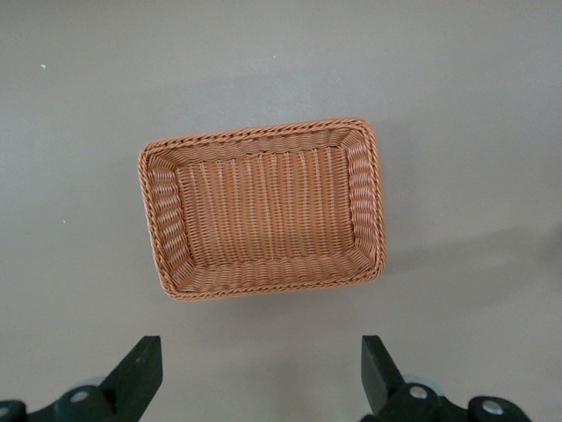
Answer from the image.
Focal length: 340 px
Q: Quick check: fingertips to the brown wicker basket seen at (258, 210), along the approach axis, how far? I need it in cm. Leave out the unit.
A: 39.2
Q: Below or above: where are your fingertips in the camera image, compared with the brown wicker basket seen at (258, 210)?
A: below
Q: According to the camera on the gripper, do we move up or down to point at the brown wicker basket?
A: up
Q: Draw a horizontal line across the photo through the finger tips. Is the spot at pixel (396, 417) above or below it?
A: below
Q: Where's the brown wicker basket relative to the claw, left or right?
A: left
